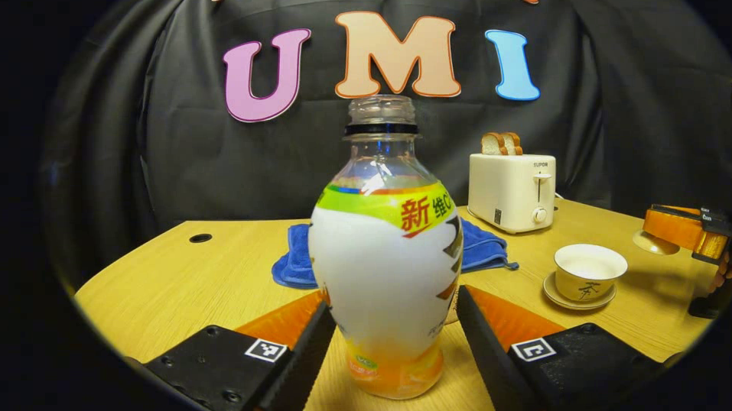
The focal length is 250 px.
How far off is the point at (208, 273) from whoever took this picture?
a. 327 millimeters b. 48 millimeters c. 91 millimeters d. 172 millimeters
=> a
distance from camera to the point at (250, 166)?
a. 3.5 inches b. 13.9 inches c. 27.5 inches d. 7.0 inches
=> c
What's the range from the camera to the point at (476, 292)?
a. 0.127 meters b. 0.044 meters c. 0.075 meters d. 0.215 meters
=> a
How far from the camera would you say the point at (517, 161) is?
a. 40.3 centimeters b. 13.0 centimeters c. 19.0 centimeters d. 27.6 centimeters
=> a
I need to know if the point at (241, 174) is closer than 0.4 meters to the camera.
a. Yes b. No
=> b
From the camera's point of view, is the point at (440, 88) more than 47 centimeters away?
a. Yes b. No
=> a
